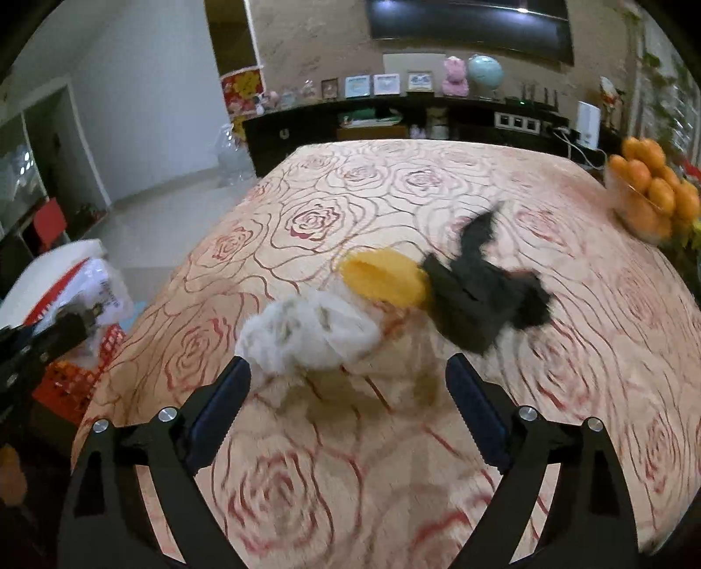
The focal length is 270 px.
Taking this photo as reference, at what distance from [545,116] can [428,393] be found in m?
1.40

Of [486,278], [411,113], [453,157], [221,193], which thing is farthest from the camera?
[221,193]

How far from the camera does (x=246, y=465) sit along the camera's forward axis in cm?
11.7

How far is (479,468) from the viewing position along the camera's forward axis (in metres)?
0.10

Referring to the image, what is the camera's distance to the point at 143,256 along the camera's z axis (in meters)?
1.21

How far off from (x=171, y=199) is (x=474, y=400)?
2.42 meters

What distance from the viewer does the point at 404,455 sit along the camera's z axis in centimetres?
11.6

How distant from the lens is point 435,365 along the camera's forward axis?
0.15 metres

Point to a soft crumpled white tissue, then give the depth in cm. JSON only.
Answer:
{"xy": [307, 335], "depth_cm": 13.2}

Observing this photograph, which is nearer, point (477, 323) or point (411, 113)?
point (477, 323)

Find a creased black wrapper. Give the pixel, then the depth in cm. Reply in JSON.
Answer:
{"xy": [482, 297], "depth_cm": 12.2}

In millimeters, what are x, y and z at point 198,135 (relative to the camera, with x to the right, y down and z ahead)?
(-1219, -1242, 1698)

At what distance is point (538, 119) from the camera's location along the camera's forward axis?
836 millimetres

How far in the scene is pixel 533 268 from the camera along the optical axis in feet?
0.64

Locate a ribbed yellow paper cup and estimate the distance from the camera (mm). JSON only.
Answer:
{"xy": [381, 280], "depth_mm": 132}

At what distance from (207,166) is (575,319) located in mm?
2457

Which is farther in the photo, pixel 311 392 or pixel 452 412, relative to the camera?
pixel 311 392

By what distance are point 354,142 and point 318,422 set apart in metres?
0.56

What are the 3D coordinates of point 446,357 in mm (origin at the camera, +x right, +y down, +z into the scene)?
(60, 42, 153)

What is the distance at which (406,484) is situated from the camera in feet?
0.34
